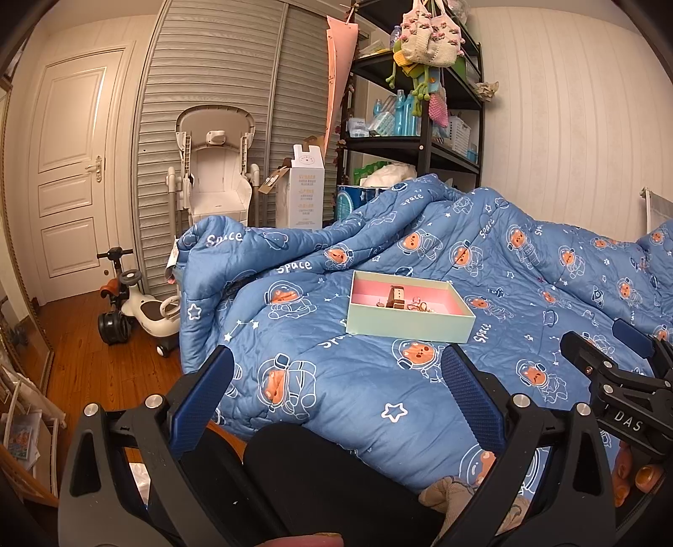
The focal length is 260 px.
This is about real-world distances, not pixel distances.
[request] What's the as-the-crow-flies distance from the point at (x=316, y=366) to the point at (x=292, y=192)?
[reply] Approximately 623mm
[request] What's the as-the-crow-flies distance from the point at (x=423, y=116) to the point at (x=411, y=59)?
[reply] Approximately 240mm
[request] What's the as-the-crow-flies distance from the point at (x=220, y=150) to the point at (x=124, y=245)?
[reply] Approximately 926mm
